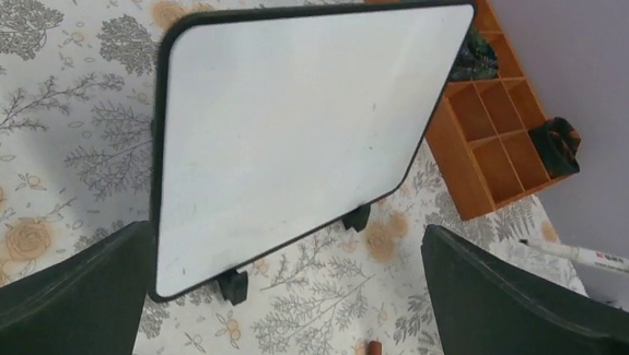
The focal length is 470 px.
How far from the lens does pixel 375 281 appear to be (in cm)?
49.4

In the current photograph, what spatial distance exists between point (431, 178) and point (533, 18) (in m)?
0.36

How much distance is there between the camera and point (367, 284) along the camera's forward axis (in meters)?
0.48

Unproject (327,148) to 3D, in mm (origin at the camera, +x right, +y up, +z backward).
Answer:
(10, 23, -364)

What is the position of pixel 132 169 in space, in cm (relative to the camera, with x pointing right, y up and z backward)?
(-14.8, 0.6, -37.8)

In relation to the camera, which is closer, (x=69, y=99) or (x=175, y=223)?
(x=175, y=223)

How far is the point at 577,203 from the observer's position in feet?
2.60

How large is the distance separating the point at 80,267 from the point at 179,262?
0.23m

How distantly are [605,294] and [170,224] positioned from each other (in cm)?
78.4

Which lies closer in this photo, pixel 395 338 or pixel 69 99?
pixel 69 99

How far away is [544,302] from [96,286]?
9.1cm

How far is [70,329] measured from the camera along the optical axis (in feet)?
0.30

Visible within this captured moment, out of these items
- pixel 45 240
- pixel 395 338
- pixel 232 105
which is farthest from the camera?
pixel 395 338

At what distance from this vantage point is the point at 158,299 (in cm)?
32.9

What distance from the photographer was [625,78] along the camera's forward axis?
70.3cm

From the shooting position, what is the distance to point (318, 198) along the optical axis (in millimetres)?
404

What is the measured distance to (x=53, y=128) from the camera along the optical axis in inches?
13.84

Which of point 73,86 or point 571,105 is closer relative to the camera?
point 73,86

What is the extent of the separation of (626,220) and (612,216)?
0.02 metres

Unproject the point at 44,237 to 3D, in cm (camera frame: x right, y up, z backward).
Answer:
(-19.0, -4.2, -32.2)

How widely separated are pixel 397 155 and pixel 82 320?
1.316ft

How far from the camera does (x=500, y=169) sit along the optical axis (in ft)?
2.17

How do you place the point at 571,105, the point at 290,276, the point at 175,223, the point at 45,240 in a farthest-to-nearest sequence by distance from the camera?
the point at 571,105 > the point at 290,276 > the point at 45,240 > the point at 175,223
